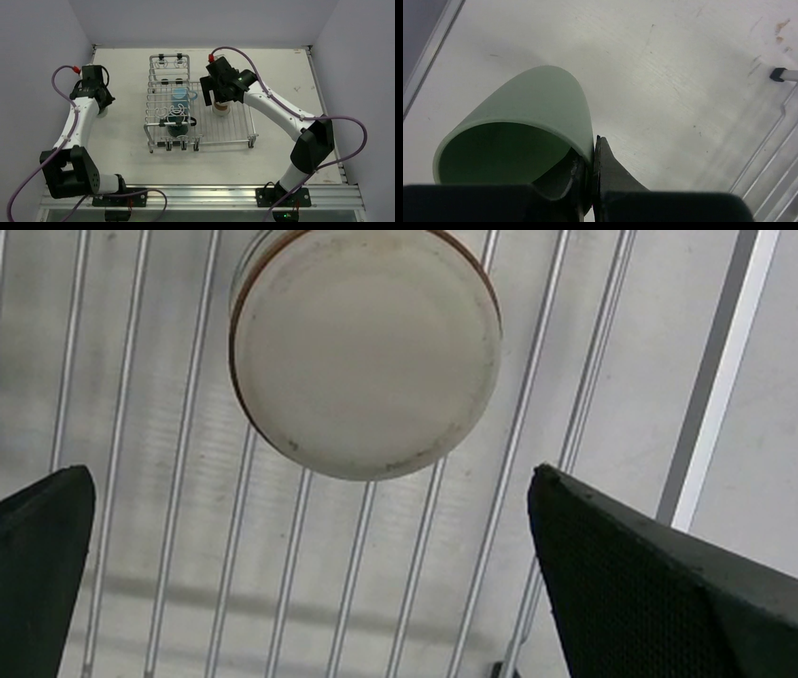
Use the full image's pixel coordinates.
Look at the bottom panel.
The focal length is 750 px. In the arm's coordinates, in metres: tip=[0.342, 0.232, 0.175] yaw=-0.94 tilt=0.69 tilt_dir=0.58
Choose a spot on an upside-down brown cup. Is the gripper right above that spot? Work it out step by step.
Upside-down brown cup: at (363, 338)
Where the gripper would land: (300, 421)
Error right in the image ≈ 0.016 m
Error up in the image ≈ 0.020 m
Image right, in the arm's axes = (cos(yaw), sin(yaw)) = (cos(-0.94), sin(-0.94)) = (0.590, -0.808)
Image up, in the arm's axes = (-sin(yaw), cos(yaw)) = (0.808, 0.590)
Move = error right × image right + error up × image up = 0.016 × (0.590, -0.808) + 0.020 × (0.808, 0.590) = (0.026, -0.001) m
New position = tip + move = (0.342, 0.232) + (0.026, -0.001) = (0.368, 0.231) m
Length of the move = √(0.026² + (-0.001)²) = 0.026 m
Lined up (within 0.02 m)? 0.026 ≥ 0.02, so no
